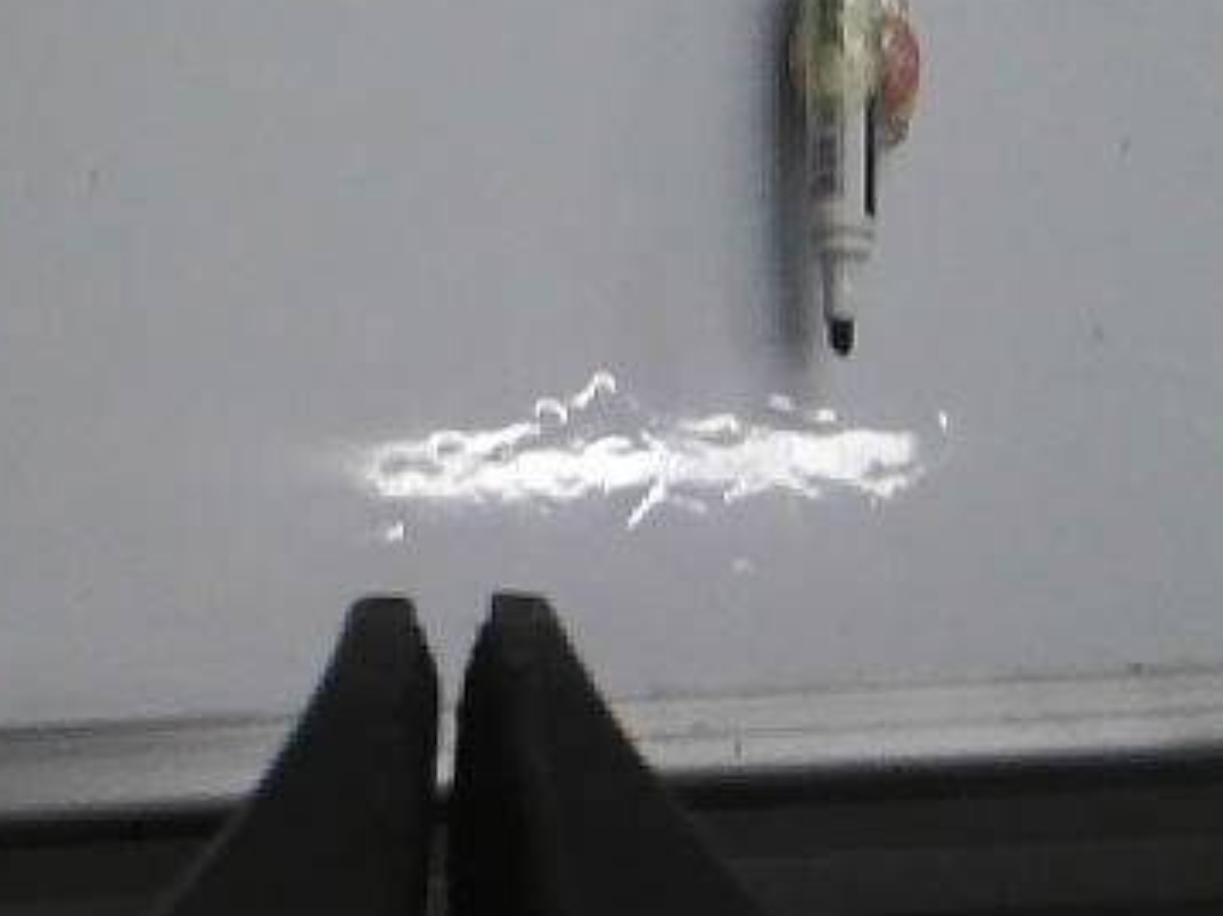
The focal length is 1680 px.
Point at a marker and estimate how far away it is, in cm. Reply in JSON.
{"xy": [838, 35], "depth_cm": 37.0}
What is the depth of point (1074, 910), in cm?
43.4
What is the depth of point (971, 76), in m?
0.40
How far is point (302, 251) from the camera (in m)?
0.37
